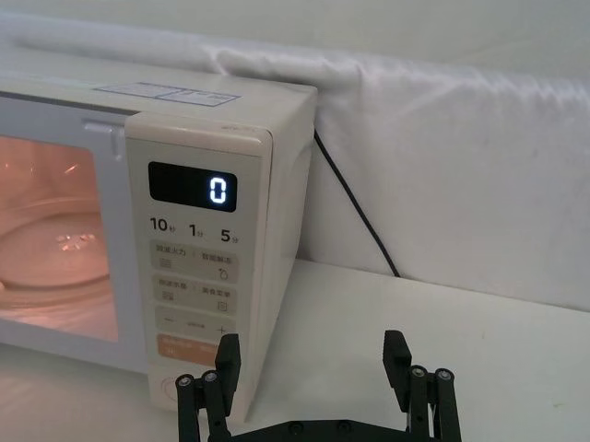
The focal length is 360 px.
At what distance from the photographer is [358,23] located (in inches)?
20.05

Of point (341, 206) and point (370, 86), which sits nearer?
point (370, 86)

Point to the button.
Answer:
(171, 385)

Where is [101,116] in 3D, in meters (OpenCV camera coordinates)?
(-0.109, -0.060, 0.203)

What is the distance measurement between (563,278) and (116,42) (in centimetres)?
68.3

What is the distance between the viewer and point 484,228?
1.617ft

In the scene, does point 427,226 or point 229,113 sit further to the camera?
point 427,226

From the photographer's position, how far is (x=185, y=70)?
447mm

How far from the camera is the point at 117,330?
28.1 centimetres

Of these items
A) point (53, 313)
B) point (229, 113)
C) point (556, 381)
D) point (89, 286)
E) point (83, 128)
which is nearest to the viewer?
point (83, 128)

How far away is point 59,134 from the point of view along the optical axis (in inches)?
8.16

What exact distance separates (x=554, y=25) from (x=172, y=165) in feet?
1.72

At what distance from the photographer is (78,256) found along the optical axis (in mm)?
407

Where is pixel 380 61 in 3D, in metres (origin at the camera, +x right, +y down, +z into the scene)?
(0.102, -0.194, 0.430)

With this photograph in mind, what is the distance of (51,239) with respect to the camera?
1.410 feet

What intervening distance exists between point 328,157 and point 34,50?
1.348ft

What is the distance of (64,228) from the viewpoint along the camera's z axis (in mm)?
454

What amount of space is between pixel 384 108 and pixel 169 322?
1.140 ft
